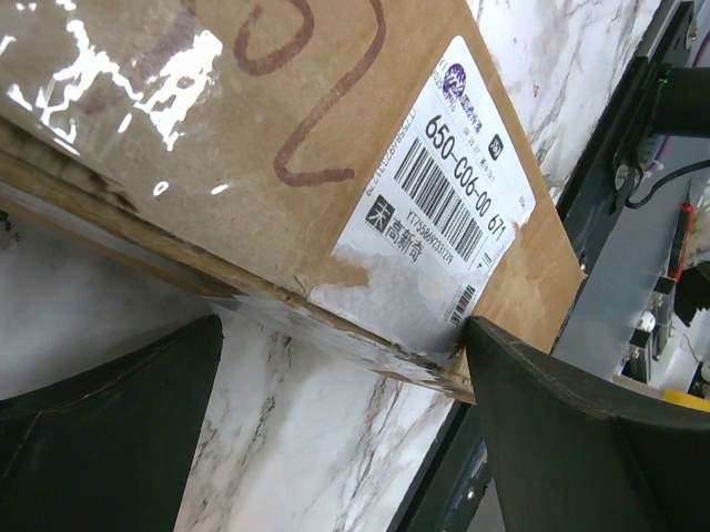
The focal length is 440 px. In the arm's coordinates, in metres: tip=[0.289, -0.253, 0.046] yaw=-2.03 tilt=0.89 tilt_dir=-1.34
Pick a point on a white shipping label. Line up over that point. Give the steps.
White shipping label: at (445, 202)
Going straight down, the gripper lands at: (339, 325)
Error right in the image ≈ 0.004 m
Error up in the image ≈ 0.048 m
Image right, in the arm's axes = (cos(yaw), sin(yaw)) = (cos(-2.03), sin(-2.03)) = (-0.443, -0.896)
Image up, in the arm's axes = (-sin(yaw), cos(yaw)) = (0.896, -0.443)
Move = error right × image right + error up × image up = 0.004 × (-0.443, -0.896) + 0.048 × (0.896, -0.443) = (0.041, -0.025) m
Target = tip + move = (0.289, -0.253) + (0.041, -0.025) = (0.330, -0.278) m
Distance to move = √(0.041² + (-0.025)²) = 0.048 m
Lined up before moving (within 0.02 m)? 0.048 ≥ 0.02, so no
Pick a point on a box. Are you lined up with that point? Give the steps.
Box: at (316, 163)
Going straight down, the gripper lands at: (339, 325)
Error right in the image ≈ -0.036 m
Error up in the image ≈ 0.061 m
Image right, in the arm's axes = (cos(yaw), sin(yaw)) = (cos(-2.03), sin(-2.03)) = (-0.443, -0.896)
Image up, in the arm's axes = (-sin(yaw), cos(yaw)) = (0.896, -0.443)
Move = error right × image right + error up × image up = -0.036 × (-0.443, -0.896) + 0.061 × (0.896, -0.443) = (0.071, 0.005) m
Target = tip + move = (0.289, -0.253) + (0.071, 0.005) = (0.360, -0.248) m
Distance to move = √(0.071² + 0.005²) = 0.071 m
Lined up (within 0.02 m)? 0.071 ≥ 0.02, so no
